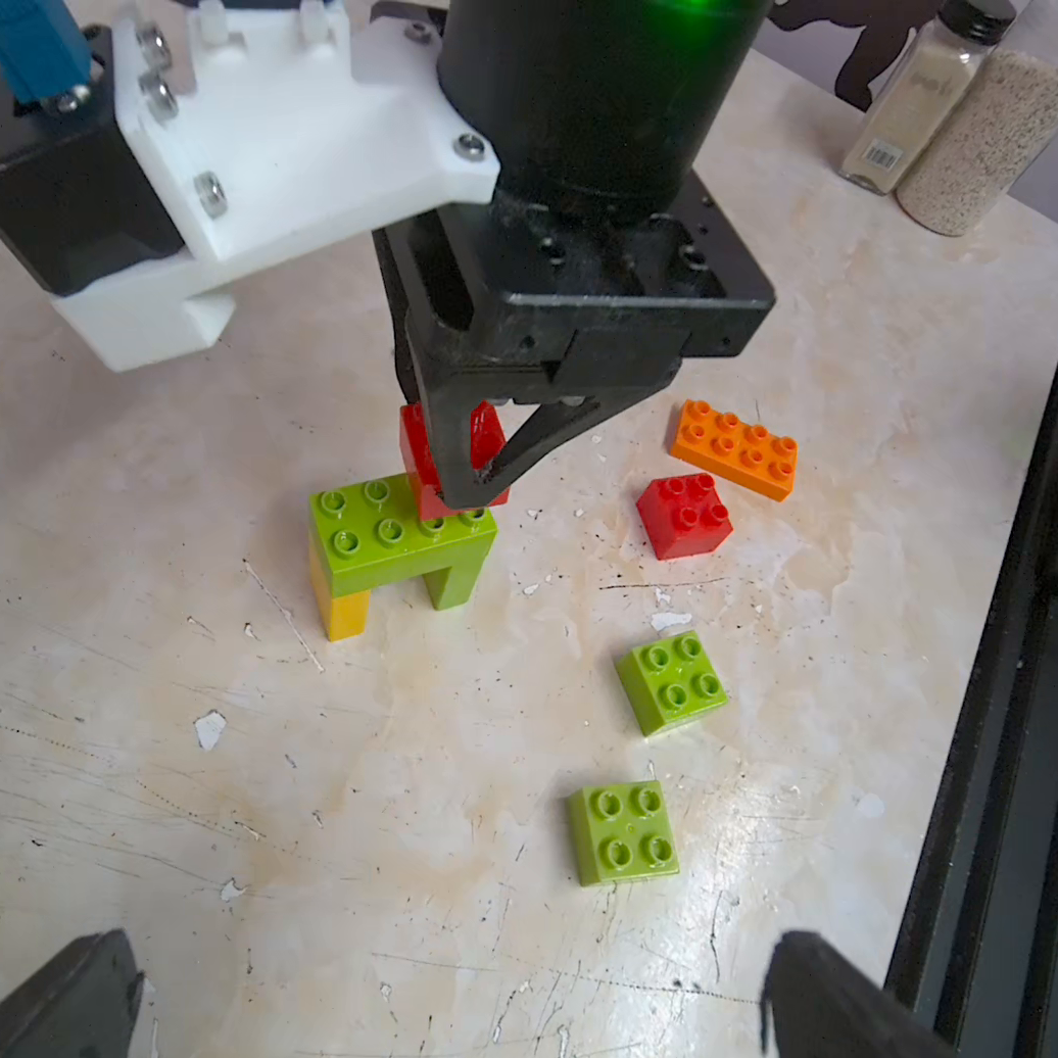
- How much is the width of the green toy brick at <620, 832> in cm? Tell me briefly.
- About 3.6 centimetres across.
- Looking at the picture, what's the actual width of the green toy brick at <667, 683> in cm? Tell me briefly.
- Best guess: 3.7 centimetres.
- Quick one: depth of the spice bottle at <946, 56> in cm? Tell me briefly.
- 43.2 centimetres or so.
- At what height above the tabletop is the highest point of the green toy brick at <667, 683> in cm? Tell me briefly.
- It reaches 2.3 centimetres.
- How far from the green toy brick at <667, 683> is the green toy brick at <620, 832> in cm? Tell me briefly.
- ~6.2 centimetres
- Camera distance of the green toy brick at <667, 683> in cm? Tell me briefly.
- Depth: 28.0 centimetres.
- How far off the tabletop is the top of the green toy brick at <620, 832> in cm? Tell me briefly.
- It reaches 2.3 centimetres.
